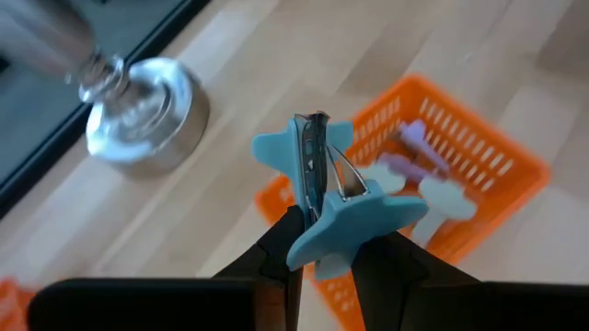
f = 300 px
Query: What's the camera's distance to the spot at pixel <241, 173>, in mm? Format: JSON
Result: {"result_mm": 286}
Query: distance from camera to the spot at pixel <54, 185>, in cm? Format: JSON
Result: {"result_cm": 34}
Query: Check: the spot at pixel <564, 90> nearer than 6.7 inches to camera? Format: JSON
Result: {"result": false}
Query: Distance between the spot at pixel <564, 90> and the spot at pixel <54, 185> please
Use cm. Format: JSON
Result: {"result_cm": 52}
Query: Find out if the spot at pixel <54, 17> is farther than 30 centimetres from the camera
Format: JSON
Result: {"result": false}
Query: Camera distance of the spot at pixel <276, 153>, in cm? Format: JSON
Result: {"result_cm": 11}
